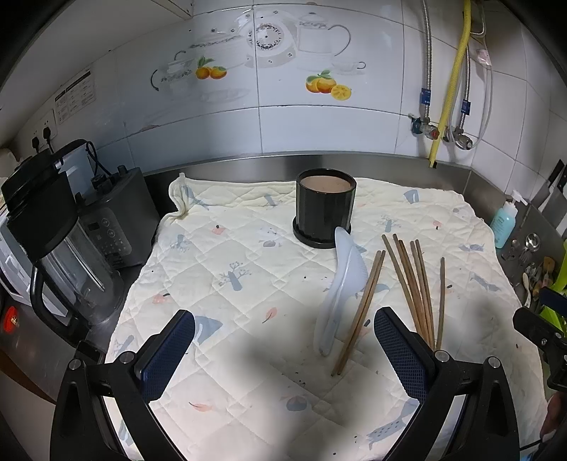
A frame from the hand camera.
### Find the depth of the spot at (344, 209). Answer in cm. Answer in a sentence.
Measured from the camera, the spot at (344, 209) is 34 cm away.

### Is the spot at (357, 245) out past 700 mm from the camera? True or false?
False

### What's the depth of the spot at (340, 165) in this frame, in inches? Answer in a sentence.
Relative to the camera, the spot at (340, 165) sits at a depth of 18 in.

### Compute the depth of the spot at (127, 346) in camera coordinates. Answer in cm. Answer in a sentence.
The distance between the lens and the spot at (127, 346) is 24 cm.

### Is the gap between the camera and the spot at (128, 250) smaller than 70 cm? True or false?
True

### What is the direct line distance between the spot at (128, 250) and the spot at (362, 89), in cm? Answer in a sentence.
The segment joining the spot at (128, 250) and the spot at (362, 89) has a length of 59 cm.

